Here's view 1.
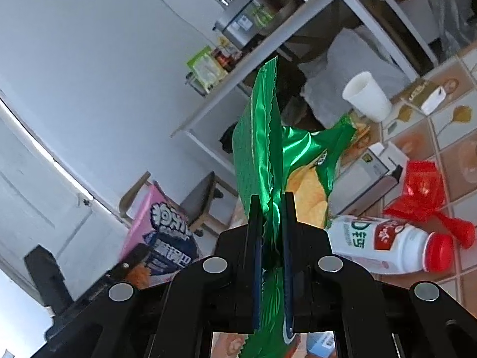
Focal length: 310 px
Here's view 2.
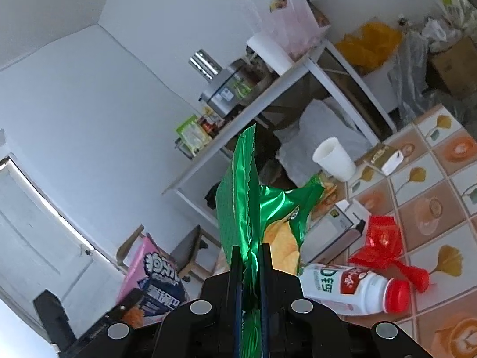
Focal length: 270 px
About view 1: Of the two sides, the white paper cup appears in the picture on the right.
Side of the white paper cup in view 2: right.
